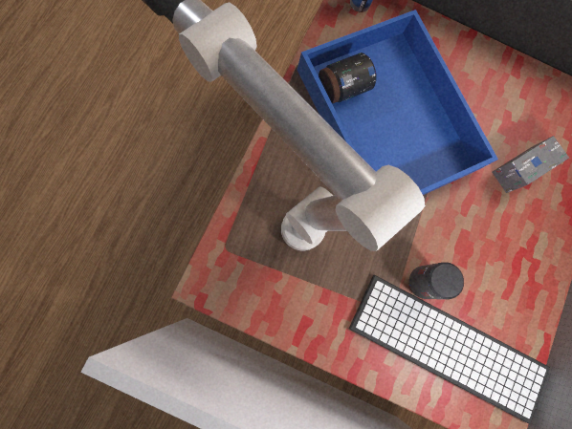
Prompt: How far from the camera would you say the can located at (436, 281) is? In meters, please. Tell me briefly.
Response: Close to 0.847 m.

Prompt: How far off is the keyboard located at (451, 349) from whoever took this picture? In meters, please. Tell me briefly.
Response: Estimated at 0.917 m.

Prompt: Tell me how far into the scene the jar located at (348, 77) sits, measured from the camera. In meters, please. Tell me briefly.
Response: Around 0.936 m.

Prompt: The surface at (292, 128) vs the box located at (530, 164): is the first one nearer the camera?
Response: yes

Prompt: Work out how far the jar located at (348, 77) is from the box located at (530, 164). In meters, please. Tell me briefly.
Response: About 0.450 m.

Prompt: Which object has the greater depth, the surface at (173, 206) or the surface at (407, 42)? Answer in a sentence.
Response: The surface at (173, 206) is more distant.

Prompt: What distance is there between the keyboard located at (451, 349) and the can located at (436, 281)? In meters, please. Answer in a sentence.
Response: That's roughly 0.180 m.

